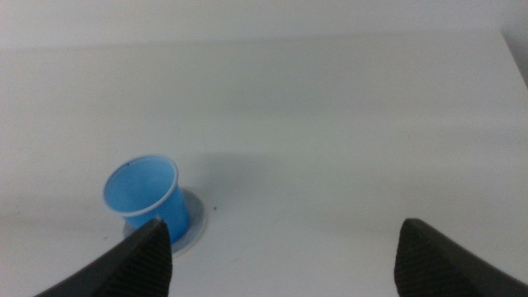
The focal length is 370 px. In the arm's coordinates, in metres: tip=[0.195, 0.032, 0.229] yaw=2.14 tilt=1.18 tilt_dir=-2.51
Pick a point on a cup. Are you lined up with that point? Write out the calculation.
Cup: pixel (145, 191)
Going straight down, the gripper lands: below the picture
Error right in the picture ≈ -0.150 m
Error up in the picture ≈ 0.180 m
Picture right, in the arm's axes = (cos(yaw), sin(yaw)) = (cos(2.14), sin(2.14)) = (-0.539, 0.842)
Picture up, in the arm's axes = (-sin(yaw), cos(yaw)) = (-0.842, -0.539)
Move = error right · picture right + error up · picture up = -0.150 · (-0.539, 0.842) + 0.180 · (-0.842, -0.539) = (-0.071, -0.223) m
Goal = tip + move = (0.195, 0.032) + (-0.071, -0.223) = (0.124, -0.191) m
Length of the move = √((-0.071)² + (-0.223)²) = 0.234 m
Lined up (within 0.02 m)? 0.234 ≥ 0.02, so no
